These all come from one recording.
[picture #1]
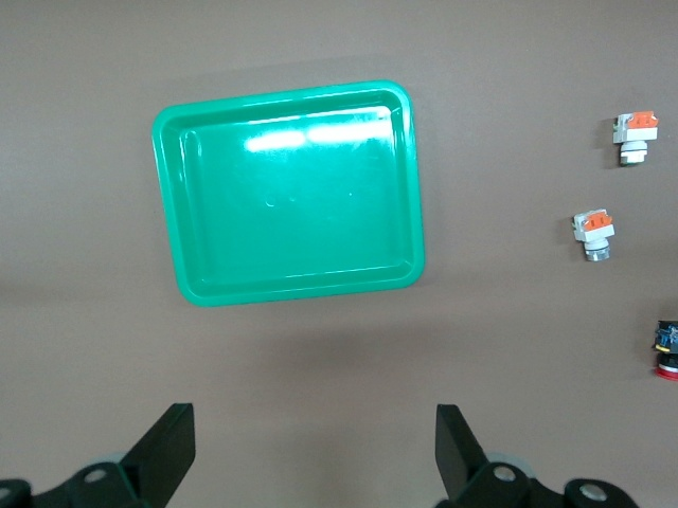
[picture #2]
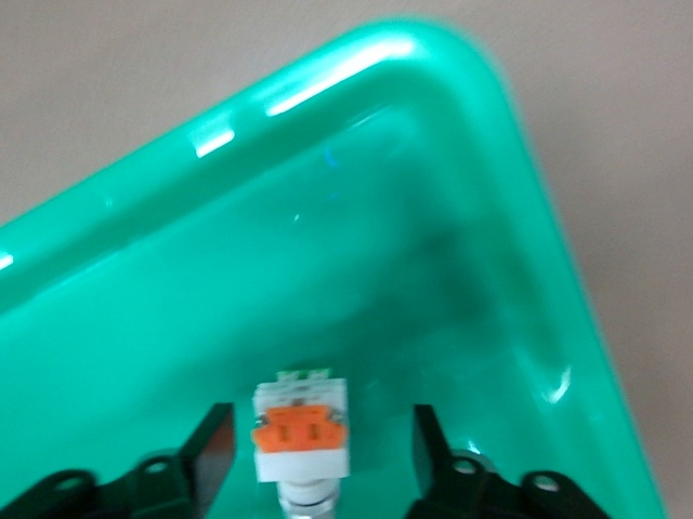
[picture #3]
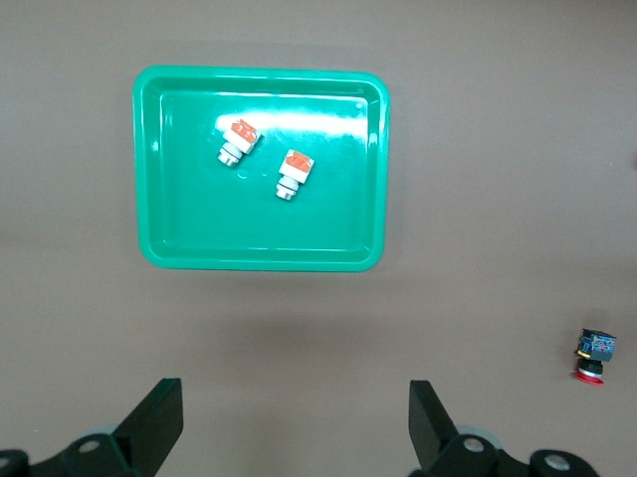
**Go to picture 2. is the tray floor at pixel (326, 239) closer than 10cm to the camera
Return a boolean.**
false

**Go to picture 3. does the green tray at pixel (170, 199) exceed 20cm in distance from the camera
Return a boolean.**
true

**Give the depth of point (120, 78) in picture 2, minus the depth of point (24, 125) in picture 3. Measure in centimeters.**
-36.7

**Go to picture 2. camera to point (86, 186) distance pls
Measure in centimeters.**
14.2

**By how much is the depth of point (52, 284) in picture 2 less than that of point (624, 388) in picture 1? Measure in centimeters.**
43.1

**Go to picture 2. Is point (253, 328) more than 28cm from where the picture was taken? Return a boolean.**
false

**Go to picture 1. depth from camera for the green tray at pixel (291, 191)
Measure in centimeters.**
55.7

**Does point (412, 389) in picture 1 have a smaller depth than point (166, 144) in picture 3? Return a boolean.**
false

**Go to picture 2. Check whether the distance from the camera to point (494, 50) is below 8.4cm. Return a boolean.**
false

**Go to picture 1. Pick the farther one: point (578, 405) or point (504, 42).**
point (578, 405)

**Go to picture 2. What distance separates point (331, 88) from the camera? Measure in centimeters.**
13.8

